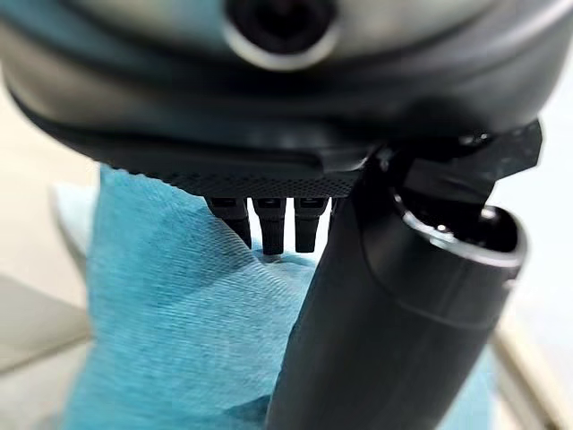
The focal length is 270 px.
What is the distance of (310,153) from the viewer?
6.1 centimetres

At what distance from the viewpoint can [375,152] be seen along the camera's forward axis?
0.062m

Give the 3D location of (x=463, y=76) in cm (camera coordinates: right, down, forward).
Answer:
(2.8, -2.5, 4.6)

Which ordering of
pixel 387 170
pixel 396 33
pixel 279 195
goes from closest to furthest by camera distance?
pixel 396 33 → pixel 387 170 → pixel 279 195

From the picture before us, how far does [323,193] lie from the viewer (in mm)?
86

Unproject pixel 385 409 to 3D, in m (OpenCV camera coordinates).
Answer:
(0.022, 0.048, 0.071)

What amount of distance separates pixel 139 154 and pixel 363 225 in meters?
0.053

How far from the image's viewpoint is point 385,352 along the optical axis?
65mm

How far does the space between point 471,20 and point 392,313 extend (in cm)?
5.4

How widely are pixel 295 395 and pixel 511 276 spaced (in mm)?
69

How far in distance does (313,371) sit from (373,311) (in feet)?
0.101

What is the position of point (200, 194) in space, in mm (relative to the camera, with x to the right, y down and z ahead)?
(-34, -11, 93)

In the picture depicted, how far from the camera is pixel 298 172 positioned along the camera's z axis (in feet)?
0.224

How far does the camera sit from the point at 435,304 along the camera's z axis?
57 mm

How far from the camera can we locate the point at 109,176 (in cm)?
13.1

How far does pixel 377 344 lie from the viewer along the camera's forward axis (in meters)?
0.065

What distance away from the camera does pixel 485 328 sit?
0.200ft

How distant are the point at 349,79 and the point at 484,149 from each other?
0.036 meters

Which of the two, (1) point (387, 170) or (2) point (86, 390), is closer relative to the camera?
(1) point (387, 170)

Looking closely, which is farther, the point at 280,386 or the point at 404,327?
the point at 280,386

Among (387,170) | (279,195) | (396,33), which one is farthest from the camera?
(279,195)

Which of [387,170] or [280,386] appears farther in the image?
[280,386]

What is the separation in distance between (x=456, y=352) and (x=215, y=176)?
7.4cm
